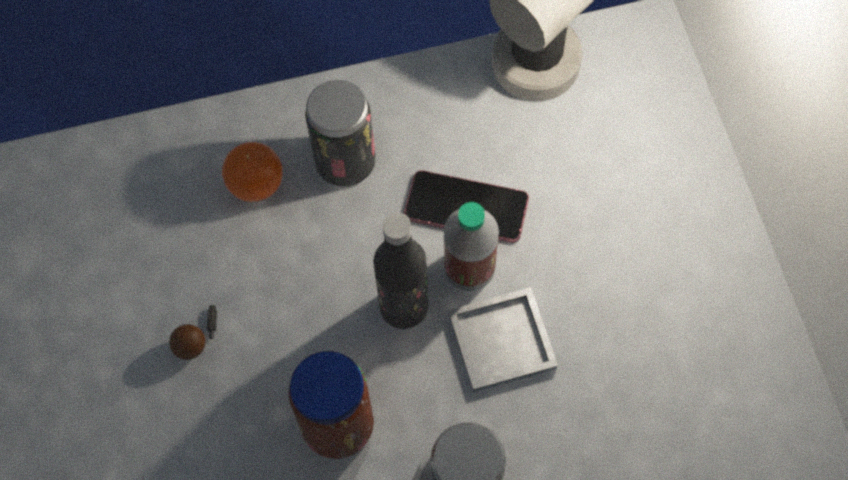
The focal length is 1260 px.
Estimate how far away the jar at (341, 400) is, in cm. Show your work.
Actual size: about 8.2 cm
Opposite edges: (295, 416), (368, 392)
Size in pixels = sqrt((368 - 295)^2 + (416 - 392)^2) = 77 px
Depth = focal length * actual size / size in pixels = 1260 * 8.2 / 77 = 134.2 cm
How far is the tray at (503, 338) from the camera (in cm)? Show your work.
Actual size: about 10.4 cm
Opposite edges: (460, 351), (544, 327)
Size in pixels = sqrt((544 - 460)^2 + (351 - 327)^2) = 87 px
Depth = focal length * actual size / size in pixels = 1260 * 10.4 / 87 = 150.6 cm
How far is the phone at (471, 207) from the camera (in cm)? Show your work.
Actual size: about 14.8 cm
Opposite edges: (408, 194), (524, 218)
Size in pixels = sqrt((524 - 408)^2 + (218 - 194)^2) = 118 px
Depth = focal length * actual size / size in pixels = 1260 * 14.8 / 118 = 158.0 cm
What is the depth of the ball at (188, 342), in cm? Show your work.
Actual size: about 4.2 cm
Opposite edges: (169, 342), (205, 342)
Size in pixels = 205 - 169 = 36 px
Depth = focal length * actual size / size in pixels = 1260 * 4.2 / 36 = 147.0 cm
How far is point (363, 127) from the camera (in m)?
1.50
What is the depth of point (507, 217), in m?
1.57
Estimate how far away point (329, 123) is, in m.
1.48
